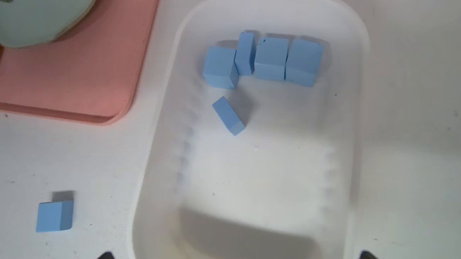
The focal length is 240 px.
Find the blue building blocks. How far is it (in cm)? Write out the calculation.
Pixel: (269, 59)
Edges: (255, 56), (286, 61)
Size in pixels = √((286 - 255)² + (61 - 56)²) = 31 px
True size ≈ 3.0 cm
Depth = focal length · true size / size in pixels = 240 · 3.0 / 31 = 23.2 cm
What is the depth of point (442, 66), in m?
0.233
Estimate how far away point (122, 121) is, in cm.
28.4
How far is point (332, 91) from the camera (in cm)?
24.3
